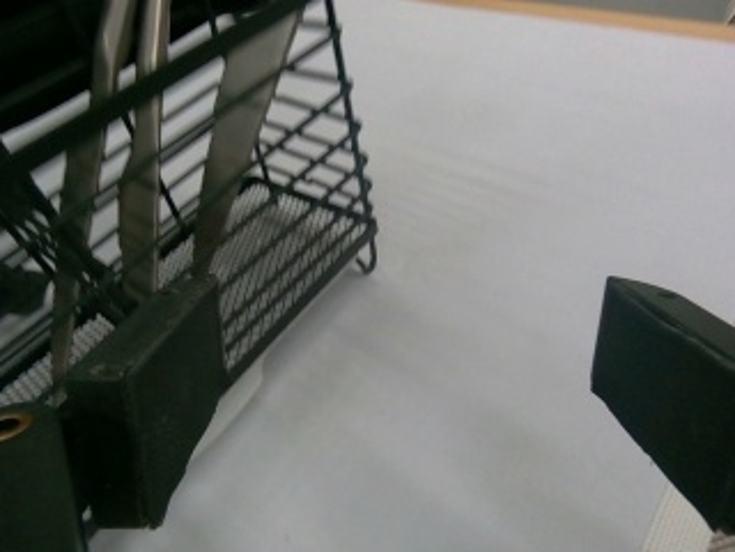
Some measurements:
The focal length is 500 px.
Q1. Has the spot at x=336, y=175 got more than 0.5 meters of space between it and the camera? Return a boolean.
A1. false

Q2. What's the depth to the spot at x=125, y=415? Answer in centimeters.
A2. ~6.3 centimeters

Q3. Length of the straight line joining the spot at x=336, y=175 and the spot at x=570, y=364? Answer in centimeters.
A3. ~16.9 centimeters

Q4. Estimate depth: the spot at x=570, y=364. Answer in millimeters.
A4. ~192 millimeters

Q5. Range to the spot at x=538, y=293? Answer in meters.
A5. ~0.217 meters

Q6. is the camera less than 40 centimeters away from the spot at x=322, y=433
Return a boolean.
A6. true

